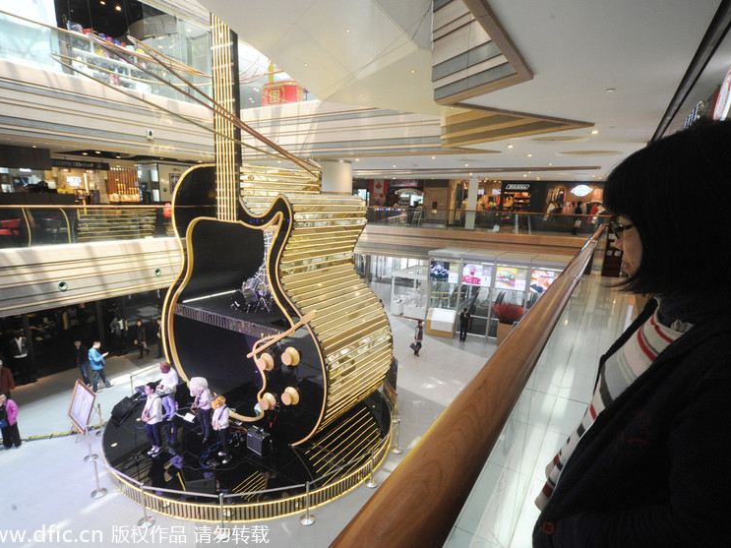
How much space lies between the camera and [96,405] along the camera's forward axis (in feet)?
25.3

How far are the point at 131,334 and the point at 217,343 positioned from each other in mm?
5462

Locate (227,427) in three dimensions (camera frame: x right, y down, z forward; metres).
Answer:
(-2.50, 2.78, 6.77)

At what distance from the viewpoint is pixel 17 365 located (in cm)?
977

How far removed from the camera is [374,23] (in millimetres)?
4464

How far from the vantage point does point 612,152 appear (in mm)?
10593

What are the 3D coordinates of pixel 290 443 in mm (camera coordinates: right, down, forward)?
(-1361, 3072, 6810)

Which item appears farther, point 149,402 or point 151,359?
point 151,359

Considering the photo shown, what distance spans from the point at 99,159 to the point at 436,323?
16325mm

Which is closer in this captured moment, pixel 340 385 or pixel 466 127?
pixel 340 385

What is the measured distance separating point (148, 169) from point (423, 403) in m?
18.4

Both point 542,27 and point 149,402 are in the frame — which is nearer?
point 542,27

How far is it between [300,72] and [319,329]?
14.6 ft

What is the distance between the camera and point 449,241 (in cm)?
1709

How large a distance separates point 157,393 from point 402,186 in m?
28.1

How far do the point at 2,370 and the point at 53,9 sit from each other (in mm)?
9665

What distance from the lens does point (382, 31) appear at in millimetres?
4614

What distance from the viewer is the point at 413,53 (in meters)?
4.99

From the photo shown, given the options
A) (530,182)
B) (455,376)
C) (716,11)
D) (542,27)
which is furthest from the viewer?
(530,182)

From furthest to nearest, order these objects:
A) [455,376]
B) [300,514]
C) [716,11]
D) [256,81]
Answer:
1. [256,81]
2. [455,376]
3. [300,514]
4. [716,11]

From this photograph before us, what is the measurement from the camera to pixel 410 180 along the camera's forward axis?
31378 millimetres

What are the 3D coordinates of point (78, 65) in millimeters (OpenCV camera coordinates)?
(-8224, -5968, 10610)

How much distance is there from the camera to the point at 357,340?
6.39 m
